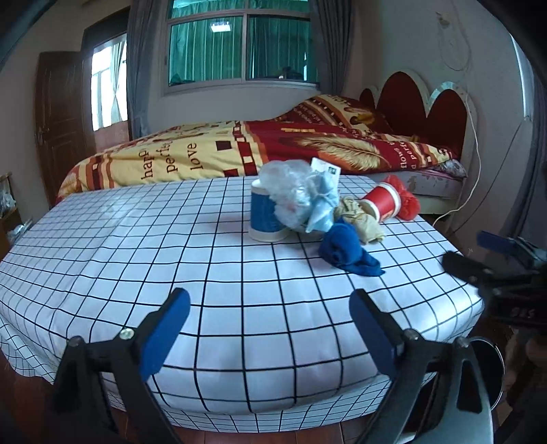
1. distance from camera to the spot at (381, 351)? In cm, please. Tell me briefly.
Depth: 6.7 cm.
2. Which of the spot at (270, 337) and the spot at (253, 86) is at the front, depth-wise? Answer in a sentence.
The spot at (270, 337) sits closer.
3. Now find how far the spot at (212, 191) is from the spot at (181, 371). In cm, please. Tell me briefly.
Straight line: 43.1 cm.
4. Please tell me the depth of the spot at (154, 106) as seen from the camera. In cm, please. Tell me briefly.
Around 163.4 cm.
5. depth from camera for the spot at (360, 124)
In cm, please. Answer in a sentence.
It's about 122.5 cm away.
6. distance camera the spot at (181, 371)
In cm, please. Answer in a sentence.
It's about 15.2 cm away.
